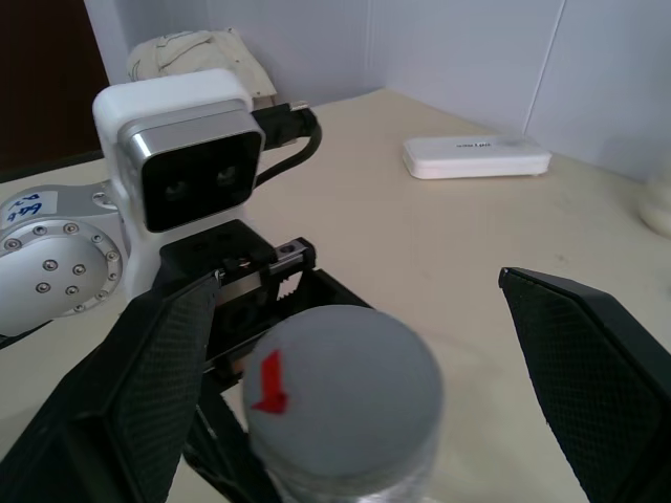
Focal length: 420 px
[request] Say whether the spot at pixel 161,344 is located less than 3cm from the camera that shot this.
[reply] no
[request] Of the spot at pixel 598,391 and the spot at pixel 310,248, which sits deeper in the scene?
[reply] the spot at pixel 310,248
[request] Distance, the spot at pixel 598,391 to the spot at pixel 250,328?
[reply] 11.6cm
[request] Checking: how far is the spot at pixel 161,85 from my camera right now?
[reply] 12.2cm
[request] What depth does the camera see the spot at pixel 584,351 at?
[reply] 7.1cm
